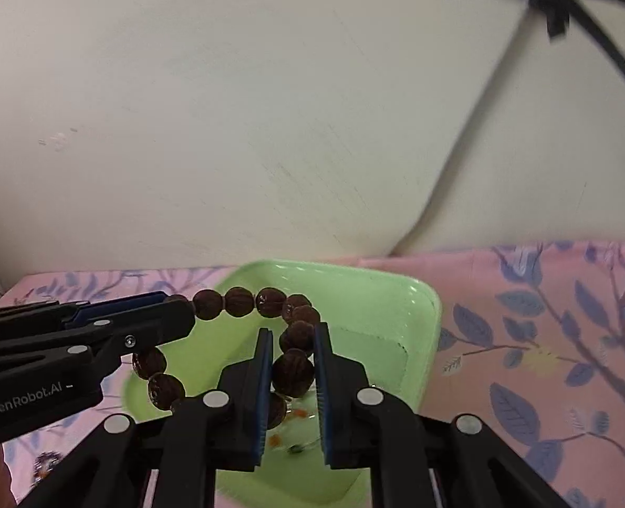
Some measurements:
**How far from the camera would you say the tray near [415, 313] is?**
Close to 0.204 meters.

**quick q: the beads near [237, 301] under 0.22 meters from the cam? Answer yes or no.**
yes

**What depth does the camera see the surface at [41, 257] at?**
About 0.432 meters from the camera.

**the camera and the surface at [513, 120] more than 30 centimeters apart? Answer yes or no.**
no

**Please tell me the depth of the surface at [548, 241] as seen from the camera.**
Around 0.252 meters.

